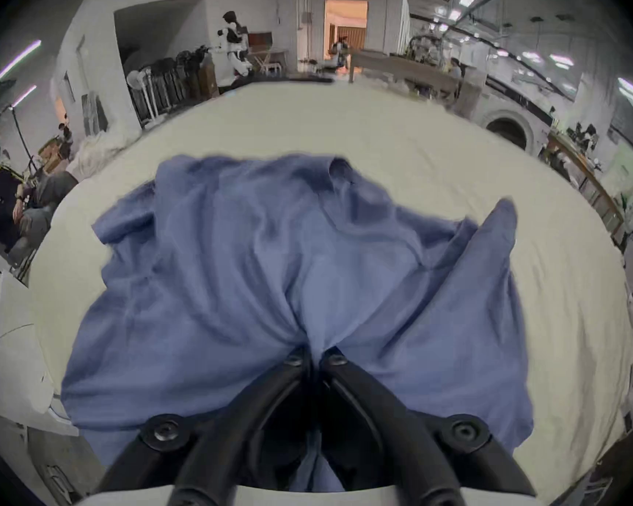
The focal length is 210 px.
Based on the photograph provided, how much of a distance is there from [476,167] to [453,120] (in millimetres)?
407

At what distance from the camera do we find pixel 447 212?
0.718 ft

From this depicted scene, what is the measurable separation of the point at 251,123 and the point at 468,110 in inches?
57.96

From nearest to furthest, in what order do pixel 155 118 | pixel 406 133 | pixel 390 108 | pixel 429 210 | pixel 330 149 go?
pixel 429 210
pixel 330 149
pixel 406 133
pixel 390 108
pixel 155 118

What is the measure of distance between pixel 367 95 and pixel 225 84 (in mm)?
3179

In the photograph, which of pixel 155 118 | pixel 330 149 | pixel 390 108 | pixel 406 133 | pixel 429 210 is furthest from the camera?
pixel 155 118

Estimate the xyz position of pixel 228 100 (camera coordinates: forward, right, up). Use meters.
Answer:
(0.446, -0.241, 0.424)

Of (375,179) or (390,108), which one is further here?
(390,108)

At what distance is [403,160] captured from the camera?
27.6cm

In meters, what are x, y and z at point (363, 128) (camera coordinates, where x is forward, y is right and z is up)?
(0.331, 0.085, 0.225)

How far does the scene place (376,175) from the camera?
24.2 centimetres

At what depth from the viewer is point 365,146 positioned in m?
0.289

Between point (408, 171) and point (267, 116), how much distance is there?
0.941 ft

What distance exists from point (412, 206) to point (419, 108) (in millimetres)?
584

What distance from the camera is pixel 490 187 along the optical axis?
277 mm

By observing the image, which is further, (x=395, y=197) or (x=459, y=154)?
(x=459, y=154)

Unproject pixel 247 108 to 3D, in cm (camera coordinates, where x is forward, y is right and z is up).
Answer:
(38.8, -15.7, 33.2)

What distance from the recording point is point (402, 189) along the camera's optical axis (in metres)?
0.233

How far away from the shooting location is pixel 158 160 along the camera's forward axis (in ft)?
0.840

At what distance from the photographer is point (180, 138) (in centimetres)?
30.2

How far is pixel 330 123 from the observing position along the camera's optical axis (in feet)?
1.096

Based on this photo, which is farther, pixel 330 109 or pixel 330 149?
pixel 330 109

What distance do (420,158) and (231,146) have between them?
0.964 feet
